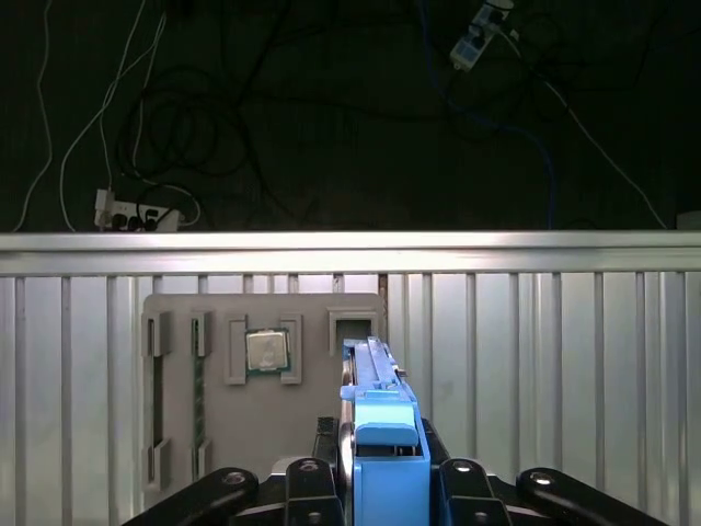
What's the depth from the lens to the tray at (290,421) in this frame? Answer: roughly 37.4 cm
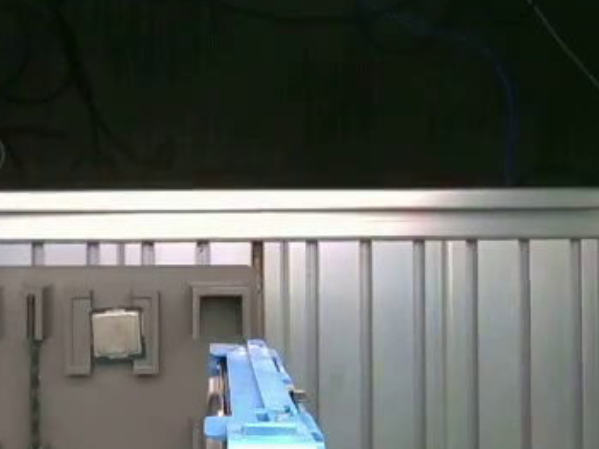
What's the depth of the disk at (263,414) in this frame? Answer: roughly 15.5 cm
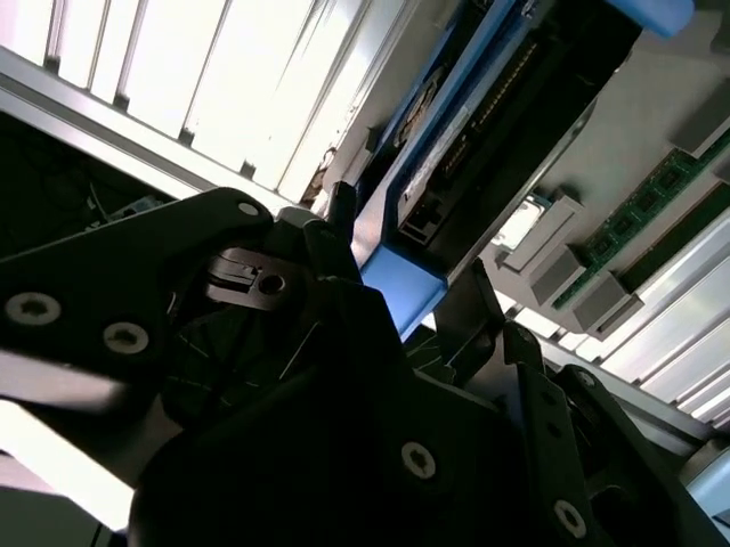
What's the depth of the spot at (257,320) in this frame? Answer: roughly 10.9 cm
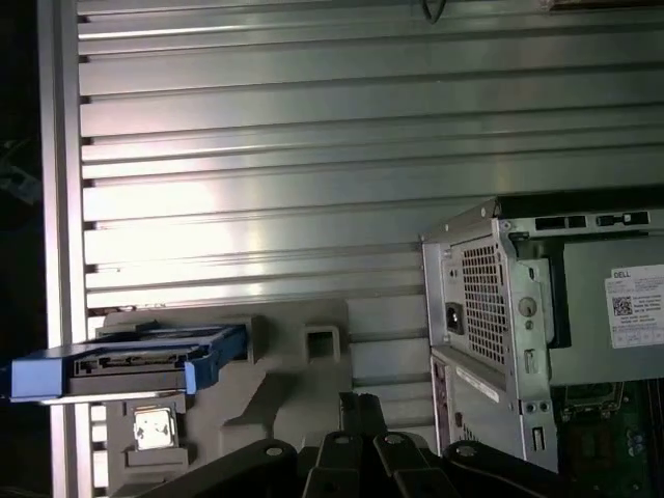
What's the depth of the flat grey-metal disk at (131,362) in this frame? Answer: roughly 21.8 cm
